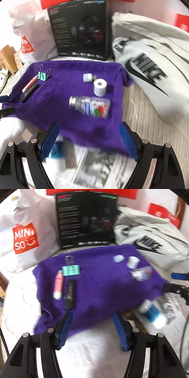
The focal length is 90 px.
Which is farther from the spot the photo was taken from, the purple towel near <73, 90> or the grey drawstring bag near <153, 61>? Answer in a sentence.
Answer:
As for the purple towel near <73, 90> and the grey drawstring bag near <153, 61>, the farther away is the purple towel.
Judging from the image, how far is the black headset box near <79, 29> from the spot at pixel <64, 167>? Answer in a sentence.
Answer:
The straight-line distance between the black headset box near <79, 29> and the spot at pixel <64, 167> is 0.371 m.
Pick the nearer of the spot at pixel <64, 167> and the black headset box near <79, 29>. Answer in a sentence.
Answer:
Checking the spot at pixel <64, 167> against the black headset box near <79, 29>, the one with less depth is the spot at pixel <64, 167>.
Which object has the greater depth, the spot at pixel <70, 159> or the striped sheet near <145, 116>? Answer in a sentence.
Answer:
Of the spot at pixel <70, 159> and the striped sheet near <145, 116>, the camera is farther from the striped sheet near <145, 116>.
Looking at this photo, what's the depth of the spot at pixel <102, 140>? Answer in a sentence.
Answer:
The camera sees the spot at pixel <102, 140> at a depth of 0.134 m.
Camera distance of the spot at pixel <18, 66>? Answer in a sentence.
Answer:
Measured from the camera, the spot at pixel <18, 66> is 0.585 m away.
Please verify whether the lens is less than 0.1 m from the spot at pixel <84, 30>. (yes/no)
Answer:
no
Depth of the spot at pixel <97, 25> from the viewer? Answer in a sentence.
Answer:
In camera coordinates, the spot at pixel <97, 25> has a depth of 0.212 m.
